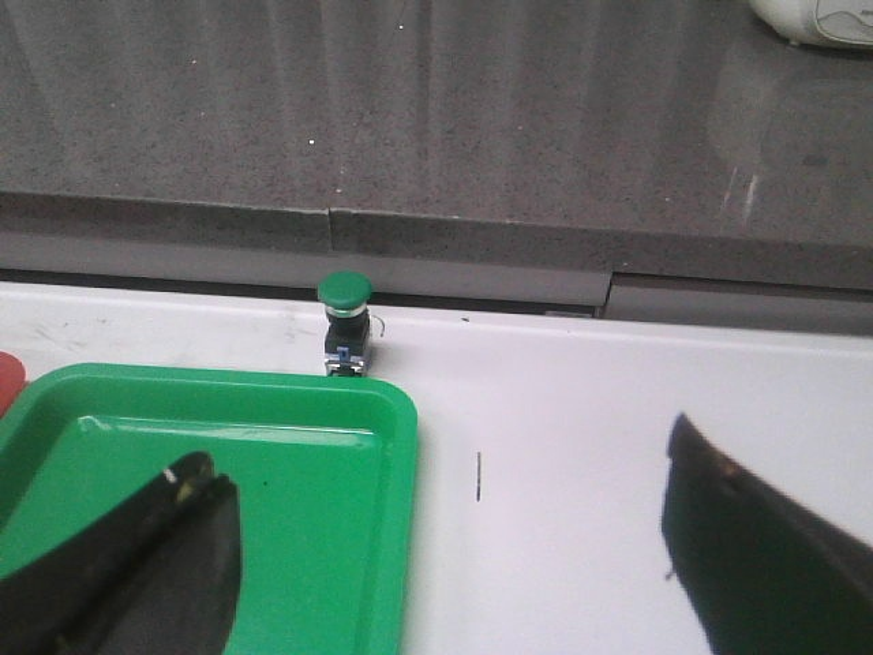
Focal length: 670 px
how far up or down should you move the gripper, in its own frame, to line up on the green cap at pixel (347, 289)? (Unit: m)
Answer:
Down by 0.079 m
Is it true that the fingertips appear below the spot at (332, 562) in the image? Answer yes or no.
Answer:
No
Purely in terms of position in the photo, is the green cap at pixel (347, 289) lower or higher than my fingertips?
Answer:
Higher
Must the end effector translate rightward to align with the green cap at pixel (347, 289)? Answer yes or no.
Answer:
No
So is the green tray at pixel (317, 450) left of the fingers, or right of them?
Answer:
Left
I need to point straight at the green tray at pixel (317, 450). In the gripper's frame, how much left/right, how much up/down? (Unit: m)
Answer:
Left by 0.082 m, down by 0.175 m
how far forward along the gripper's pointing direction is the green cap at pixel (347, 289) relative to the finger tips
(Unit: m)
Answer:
0.346 m
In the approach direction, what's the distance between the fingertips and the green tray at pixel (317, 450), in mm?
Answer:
291 mm
